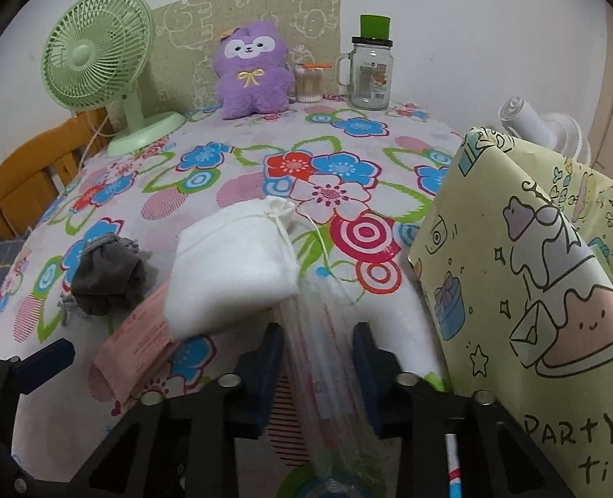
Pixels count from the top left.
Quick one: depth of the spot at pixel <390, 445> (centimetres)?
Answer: I'd estimate 8.5 cm.
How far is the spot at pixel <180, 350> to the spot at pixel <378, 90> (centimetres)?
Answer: 46.6 cm or so.
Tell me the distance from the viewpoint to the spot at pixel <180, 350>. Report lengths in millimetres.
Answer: The depth is 128 mm.
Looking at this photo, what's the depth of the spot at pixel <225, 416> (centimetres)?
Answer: I'd estimate 5.9 cm.
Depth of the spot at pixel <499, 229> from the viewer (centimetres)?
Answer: The depth is 7.0 cm.
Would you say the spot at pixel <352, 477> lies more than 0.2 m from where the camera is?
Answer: No.
